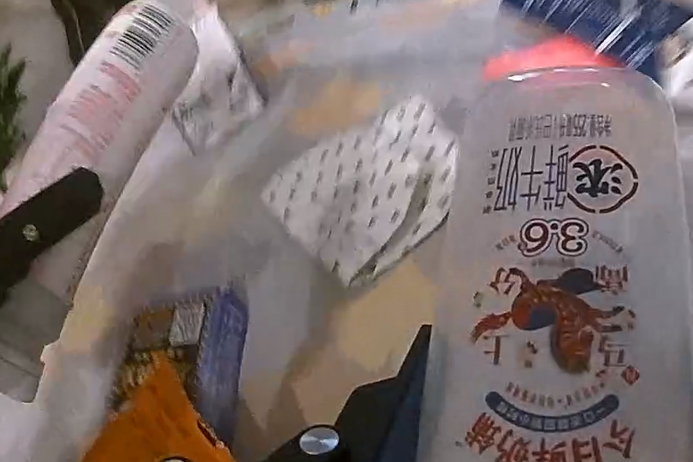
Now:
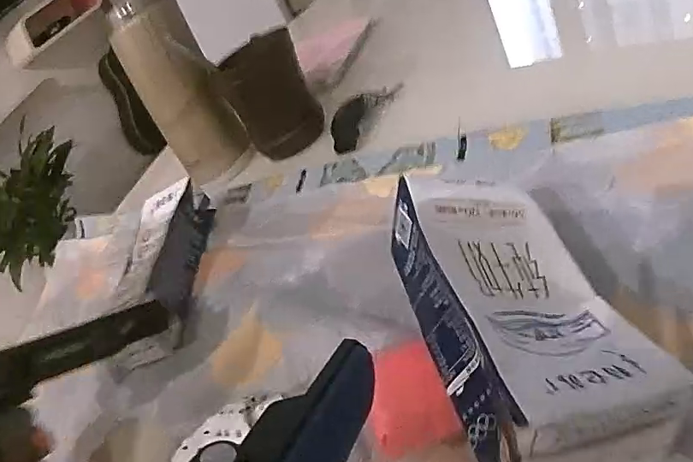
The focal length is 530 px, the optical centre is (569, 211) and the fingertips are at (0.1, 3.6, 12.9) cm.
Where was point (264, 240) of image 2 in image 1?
[328, 41]
